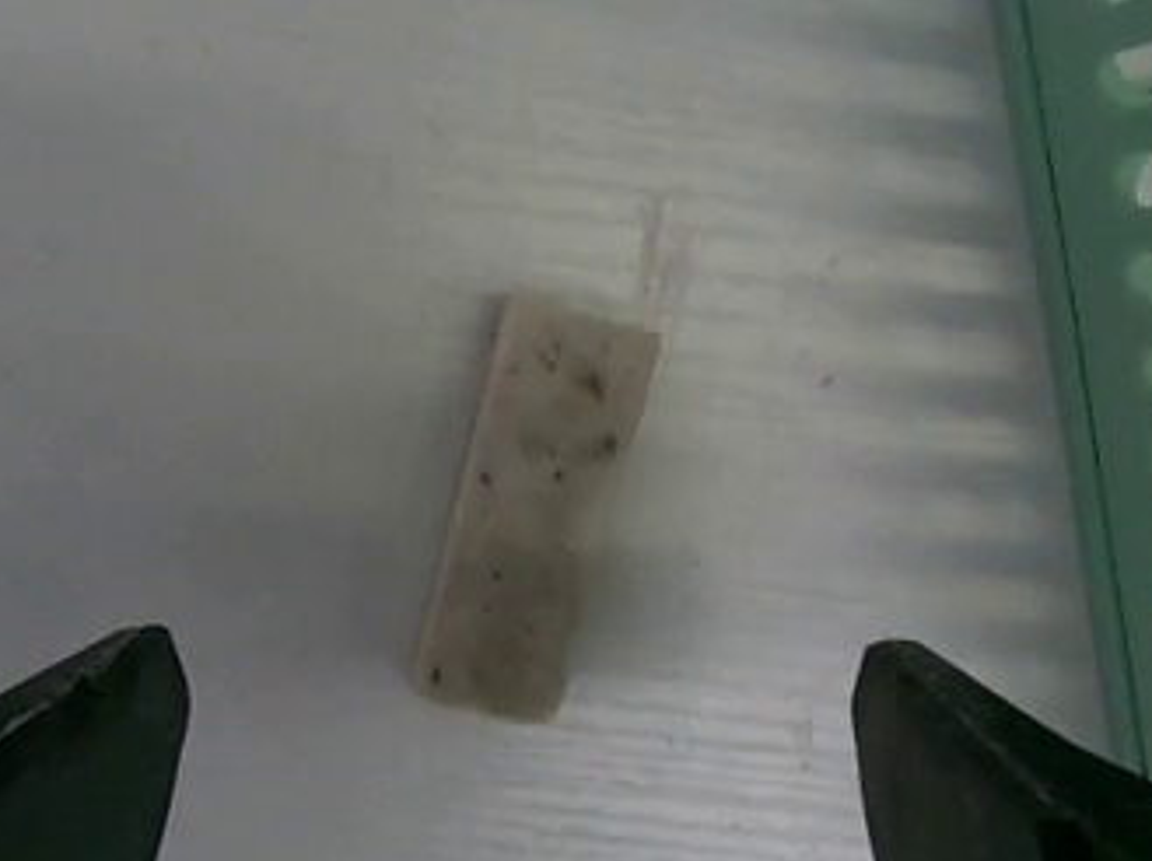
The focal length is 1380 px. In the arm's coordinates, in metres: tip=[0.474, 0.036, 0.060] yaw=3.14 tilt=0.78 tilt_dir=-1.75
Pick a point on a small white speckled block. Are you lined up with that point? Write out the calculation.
Small white speckled block: at (568, 376)
Going straight down, the gripper lands at: (484, 615)
Error right in the image ≈ 0.011 m
Error up in the image ≈ 0.031 m
Image right, in the arm's axes = (cos(yaw), sin(yaw)) = (cos(3.14), sin(3.14)) = (-1.000, 0.002)
Image up, in the arm's axes = (-sin(yaw), cos(yaw)) = (-0.002, -1.000)
Move = error right × image right + error up × image up = 0.011 × (-1.000, 0.002) + 0.031 × (-0.002, -1.000) = (-0.011, -0.031) m
Goal = tip + move = (0.474, 0.036) + (-0.011, -0.031) = (0.463, 0.005) m
Distance to move = √((-0.011)² + (-0.031)²) = 0.033 m
Lined up (within 0.02 m)? 0.033 ≥ 0.02, so no
